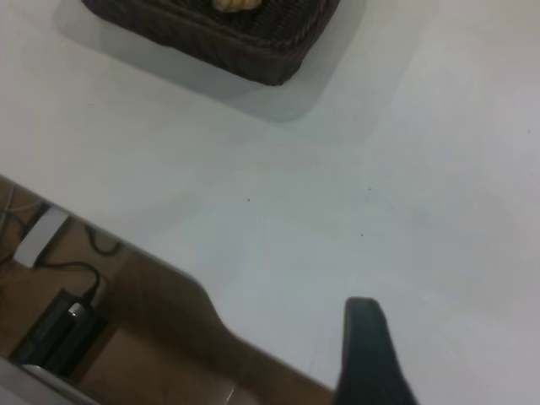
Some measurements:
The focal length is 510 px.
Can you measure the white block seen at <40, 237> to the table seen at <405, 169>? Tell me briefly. About 45.5 inches, straight-line.
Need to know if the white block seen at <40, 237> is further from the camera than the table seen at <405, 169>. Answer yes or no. Yes
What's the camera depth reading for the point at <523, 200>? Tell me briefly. Roughly 17.9 inches.
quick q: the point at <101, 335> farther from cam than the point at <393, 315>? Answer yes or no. Yes
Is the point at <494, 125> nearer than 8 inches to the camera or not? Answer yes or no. No
